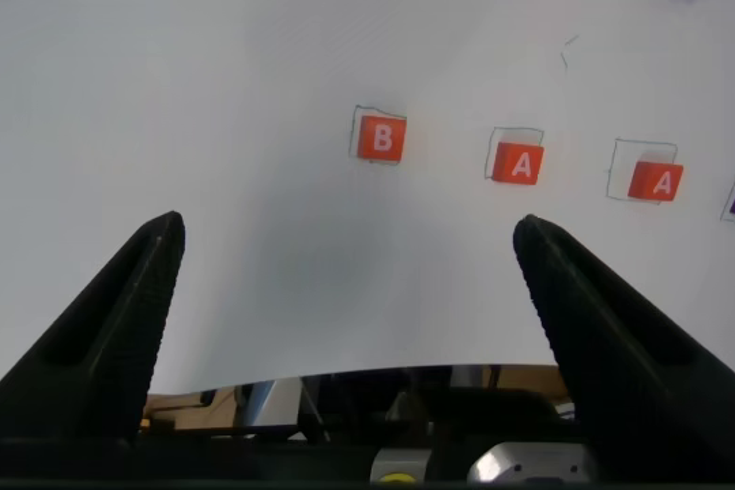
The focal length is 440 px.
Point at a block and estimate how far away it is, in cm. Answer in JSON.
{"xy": [656, 177], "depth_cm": 34.6}
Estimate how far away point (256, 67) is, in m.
0.300
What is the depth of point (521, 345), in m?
0.392
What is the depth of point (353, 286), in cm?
35.4
